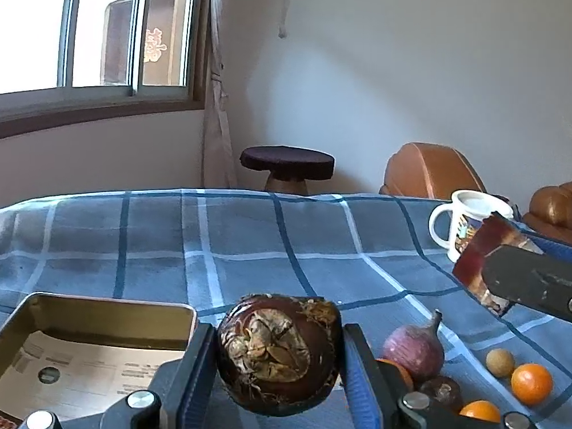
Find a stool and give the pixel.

(286, 165)

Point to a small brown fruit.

(499, 361)

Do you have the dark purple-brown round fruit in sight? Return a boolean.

True

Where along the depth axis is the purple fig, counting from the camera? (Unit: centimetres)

24.0

